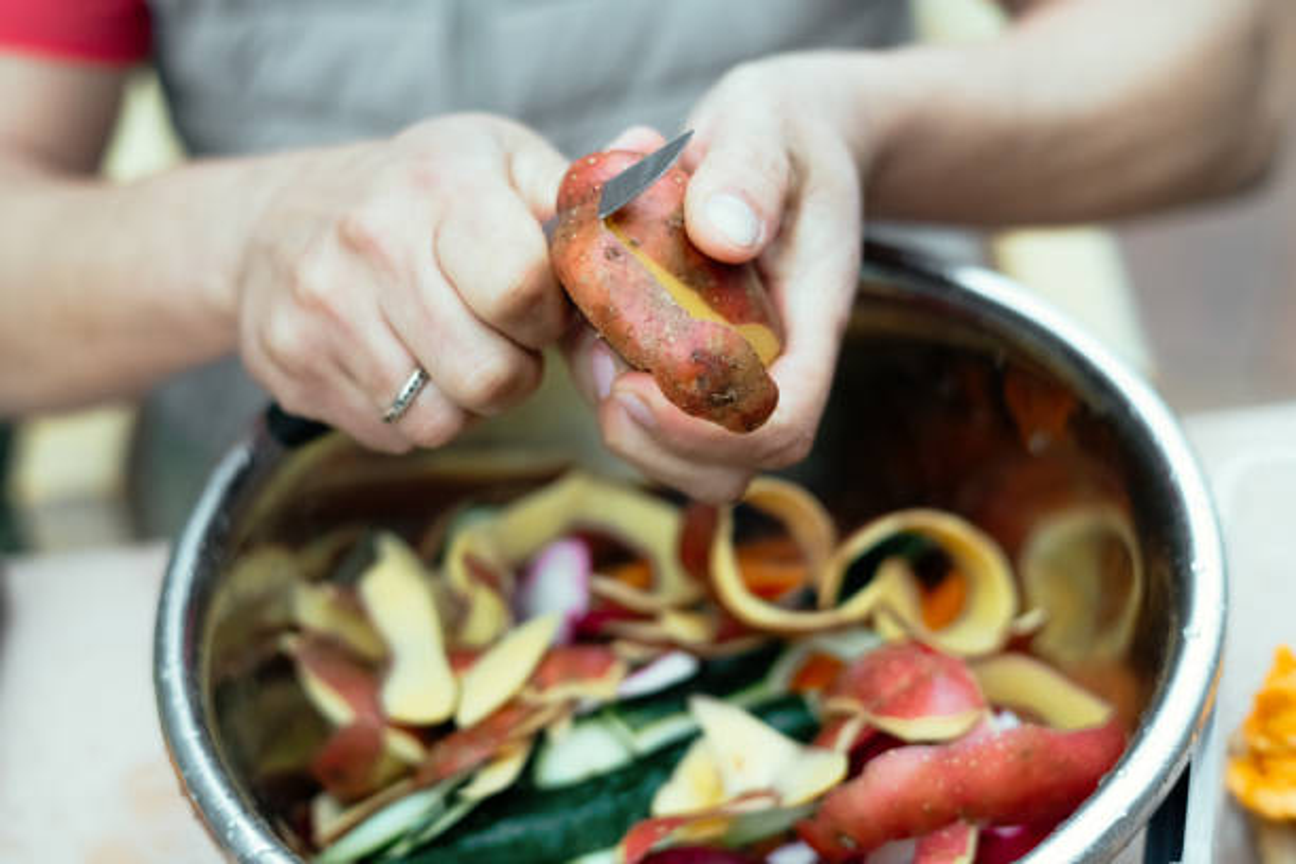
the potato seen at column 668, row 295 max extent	8.5 centimetres
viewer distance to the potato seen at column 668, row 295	54.8 centimetres
